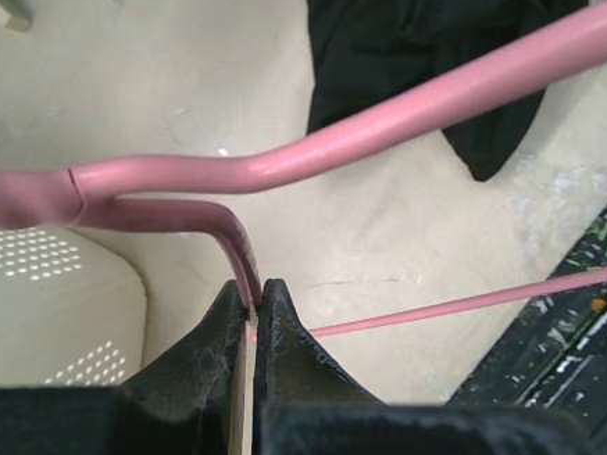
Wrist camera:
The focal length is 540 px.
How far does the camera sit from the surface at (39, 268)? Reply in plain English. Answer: I'd say 35.0 centimeters.
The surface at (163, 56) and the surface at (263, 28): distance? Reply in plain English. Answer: I get 8.2 centimeters.
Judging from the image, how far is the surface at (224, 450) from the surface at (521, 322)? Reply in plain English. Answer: Best guess: 33.8 centimeters.
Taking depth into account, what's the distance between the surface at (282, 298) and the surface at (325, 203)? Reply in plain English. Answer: It's about 26.1 centimeters.
